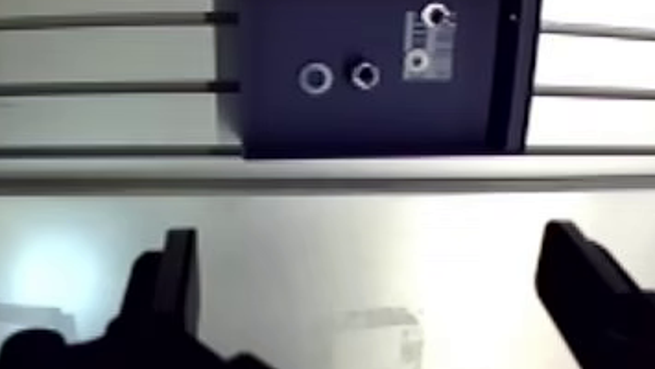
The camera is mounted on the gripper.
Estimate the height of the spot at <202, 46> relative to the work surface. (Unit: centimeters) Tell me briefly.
It's 0.0 cm up.
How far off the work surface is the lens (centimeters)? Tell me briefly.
The camera is at 48.3 cm.
